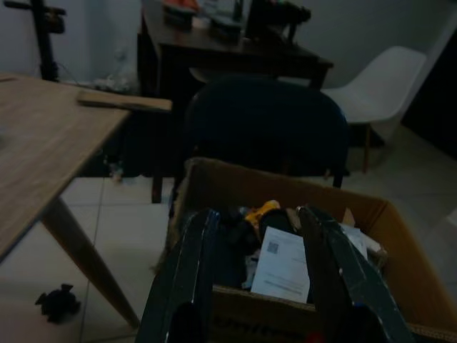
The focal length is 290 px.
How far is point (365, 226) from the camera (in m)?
0.690
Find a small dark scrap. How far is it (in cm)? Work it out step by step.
Position in the image: (57, 302)
Edge pixels: (52, 291), (66, 320)
Apparent size = √((66 − 52)² + (320 − 291)²) = 32 px
Actual size ≈ 9.2 cm
Depth = focal length × actual size / apparent size = 290 × 9.2 / 32 = 83.4 cm
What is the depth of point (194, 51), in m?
0.938
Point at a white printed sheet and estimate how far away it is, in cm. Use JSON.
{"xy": [283, 266], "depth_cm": 50.4}
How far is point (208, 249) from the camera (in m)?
0.084
